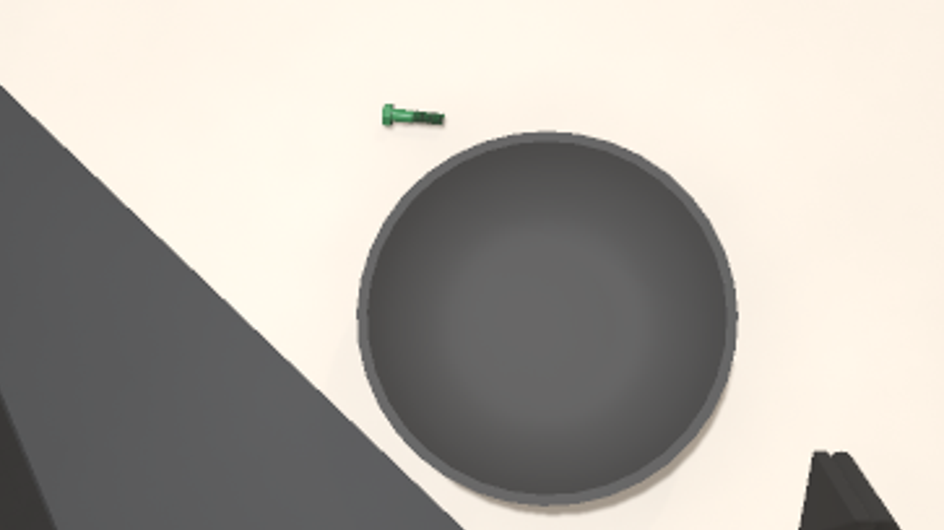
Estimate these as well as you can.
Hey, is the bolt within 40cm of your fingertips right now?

yes

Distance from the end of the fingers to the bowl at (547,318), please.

Straight-line range from the fingertips to the bowl at (547,318): 19.3cm.

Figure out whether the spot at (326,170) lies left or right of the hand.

The spot at (326,170) is positioned to the gripper's left.

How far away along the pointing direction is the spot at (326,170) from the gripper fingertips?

The along-axis distance from the fingertips to the spot at (326,170) works out to 21.5cm.

